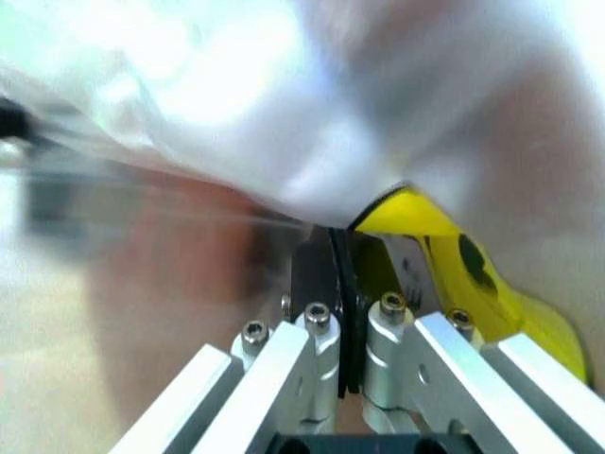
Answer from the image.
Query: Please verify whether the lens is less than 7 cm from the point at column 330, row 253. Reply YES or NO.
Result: NO
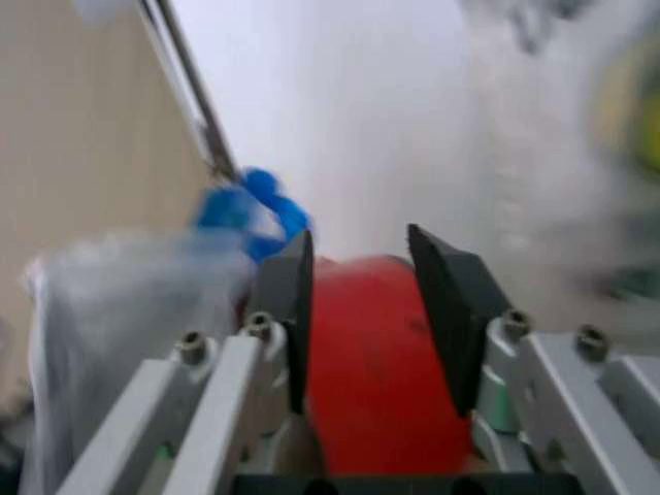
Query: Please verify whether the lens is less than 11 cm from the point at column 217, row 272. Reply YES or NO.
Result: NO
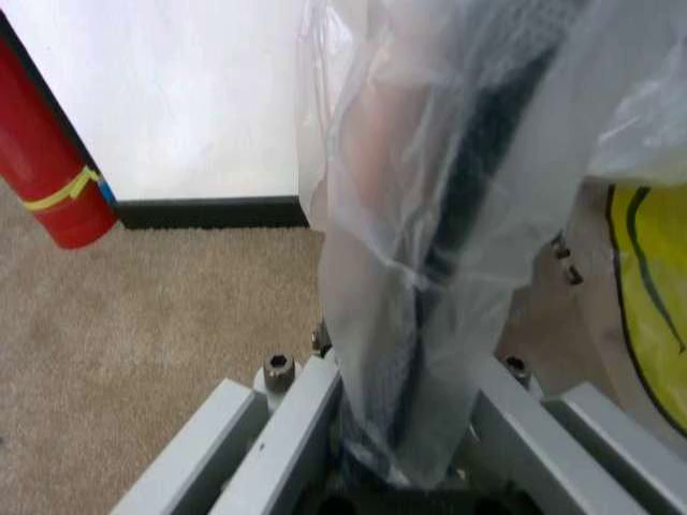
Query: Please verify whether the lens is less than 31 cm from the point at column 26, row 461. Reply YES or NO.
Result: NO
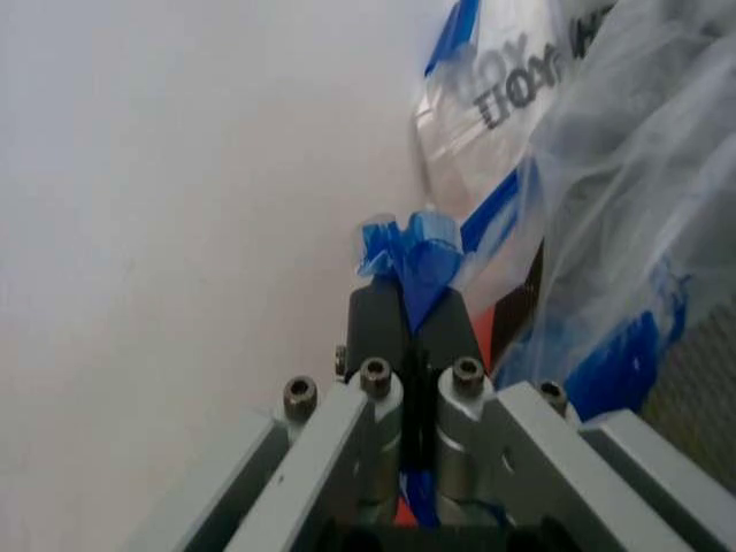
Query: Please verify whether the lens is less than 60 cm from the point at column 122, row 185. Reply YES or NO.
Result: YES
